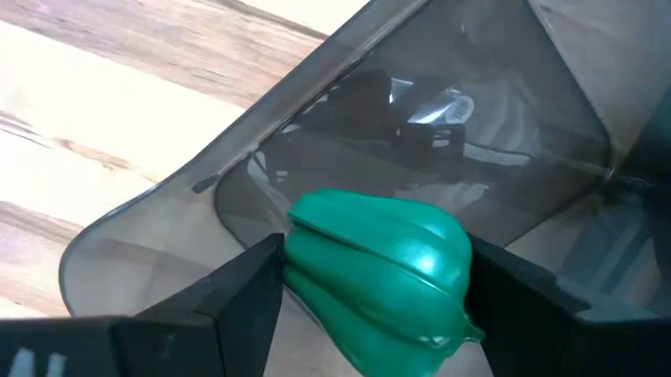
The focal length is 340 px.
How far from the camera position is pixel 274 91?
16.0 cm

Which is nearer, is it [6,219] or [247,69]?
[247,69]

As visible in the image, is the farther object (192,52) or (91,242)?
(91,242)

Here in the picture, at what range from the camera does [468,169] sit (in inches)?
6.59

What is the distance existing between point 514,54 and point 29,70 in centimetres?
22.5

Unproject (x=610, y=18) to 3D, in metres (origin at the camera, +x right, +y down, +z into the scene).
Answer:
(0.118, -0.076, 0.149)

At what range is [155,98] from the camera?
0.161 m

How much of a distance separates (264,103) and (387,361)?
0.408 ft

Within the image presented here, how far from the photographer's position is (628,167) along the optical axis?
0.160 metres

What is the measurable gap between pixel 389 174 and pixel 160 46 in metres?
0.122

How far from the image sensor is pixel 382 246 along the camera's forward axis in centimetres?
8.5

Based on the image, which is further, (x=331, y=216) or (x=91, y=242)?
(x=91, y=242)

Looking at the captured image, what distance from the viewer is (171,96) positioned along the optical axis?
16.1cm

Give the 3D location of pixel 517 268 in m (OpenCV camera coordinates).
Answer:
(0.040, 0.018, 0.078)

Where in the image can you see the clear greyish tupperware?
[210, 209]

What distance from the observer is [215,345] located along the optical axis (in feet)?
0.195

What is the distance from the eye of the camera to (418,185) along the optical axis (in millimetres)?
170
